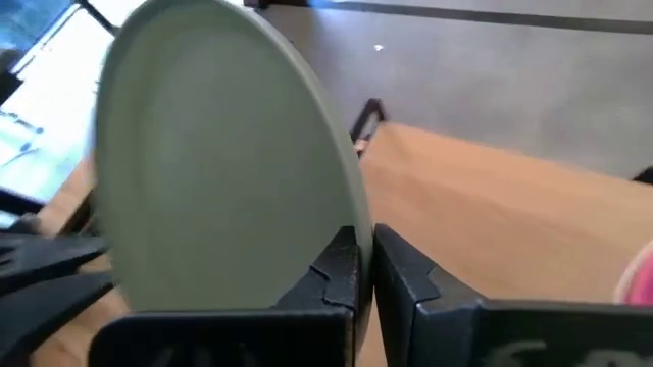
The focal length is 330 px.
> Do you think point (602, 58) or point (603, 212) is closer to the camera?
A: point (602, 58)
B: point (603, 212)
B
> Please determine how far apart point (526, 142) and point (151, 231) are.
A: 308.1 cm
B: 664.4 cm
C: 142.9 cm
C
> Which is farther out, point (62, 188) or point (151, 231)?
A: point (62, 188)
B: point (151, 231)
A
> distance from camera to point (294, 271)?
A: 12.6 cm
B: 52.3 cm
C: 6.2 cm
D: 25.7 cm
A
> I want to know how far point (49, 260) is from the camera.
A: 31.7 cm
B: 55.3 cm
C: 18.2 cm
C
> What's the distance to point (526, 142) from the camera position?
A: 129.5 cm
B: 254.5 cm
A
